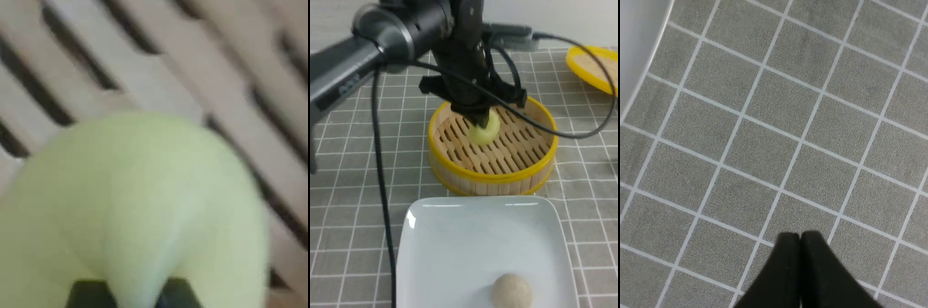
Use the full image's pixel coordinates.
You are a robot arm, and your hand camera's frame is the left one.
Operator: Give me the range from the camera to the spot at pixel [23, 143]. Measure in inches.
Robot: 8.6 in
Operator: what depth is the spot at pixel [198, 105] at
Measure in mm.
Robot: 223 mm
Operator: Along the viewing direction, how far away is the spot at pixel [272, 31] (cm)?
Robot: 22.0 cm
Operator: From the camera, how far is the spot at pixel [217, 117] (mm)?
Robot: 224 mm
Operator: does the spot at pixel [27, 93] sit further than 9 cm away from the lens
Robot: Yes
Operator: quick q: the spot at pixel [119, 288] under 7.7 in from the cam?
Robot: Yes
